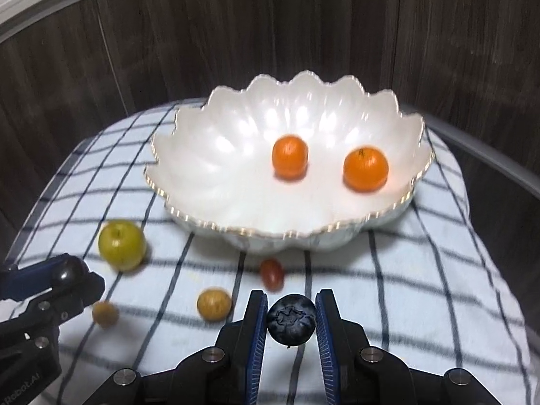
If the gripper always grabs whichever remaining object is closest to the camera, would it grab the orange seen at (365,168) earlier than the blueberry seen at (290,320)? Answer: no
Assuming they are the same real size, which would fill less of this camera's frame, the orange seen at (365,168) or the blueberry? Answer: the orange
